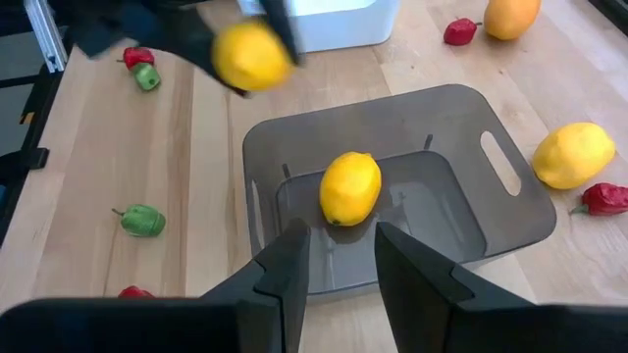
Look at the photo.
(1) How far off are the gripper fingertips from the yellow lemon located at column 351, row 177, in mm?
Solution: 151 mm.
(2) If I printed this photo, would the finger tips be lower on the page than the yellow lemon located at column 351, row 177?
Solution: Yes.
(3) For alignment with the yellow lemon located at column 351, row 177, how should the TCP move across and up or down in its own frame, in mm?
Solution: Right: 18 mm; down: 35 mm.
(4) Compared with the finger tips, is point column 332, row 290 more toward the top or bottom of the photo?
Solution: Bottom.
